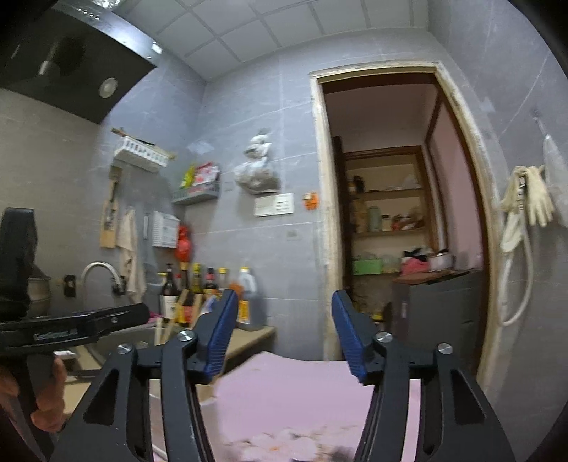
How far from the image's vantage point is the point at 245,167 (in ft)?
2.908

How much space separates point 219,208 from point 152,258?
41.2 cm

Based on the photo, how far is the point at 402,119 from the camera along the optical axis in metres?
1.691

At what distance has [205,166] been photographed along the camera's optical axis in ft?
3.430

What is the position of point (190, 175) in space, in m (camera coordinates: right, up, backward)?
(-0.470, 0.315, -1.020)

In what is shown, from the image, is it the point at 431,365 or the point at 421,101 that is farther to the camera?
the point at 421,101

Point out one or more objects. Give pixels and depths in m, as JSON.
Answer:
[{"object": "pink cloth", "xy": [302, 391], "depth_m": 0.348}]

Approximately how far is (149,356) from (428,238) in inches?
86.41

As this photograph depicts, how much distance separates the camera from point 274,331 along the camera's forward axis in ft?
2.736

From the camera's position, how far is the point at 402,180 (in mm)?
1921

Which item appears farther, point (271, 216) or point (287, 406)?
point (271, 216)

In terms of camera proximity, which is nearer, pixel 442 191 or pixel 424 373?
pixel 424 373

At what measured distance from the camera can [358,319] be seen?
9.9 cm

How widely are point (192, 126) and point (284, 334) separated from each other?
1273mm

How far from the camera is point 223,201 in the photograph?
102.4 centimetres

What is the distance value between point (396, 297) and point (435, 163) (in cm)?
127.5

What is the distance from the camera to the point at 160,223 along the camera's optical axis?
0.895 m

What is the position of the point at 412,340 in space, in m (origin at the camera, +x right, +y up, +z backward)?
(0.692, -0.548, -0.908)
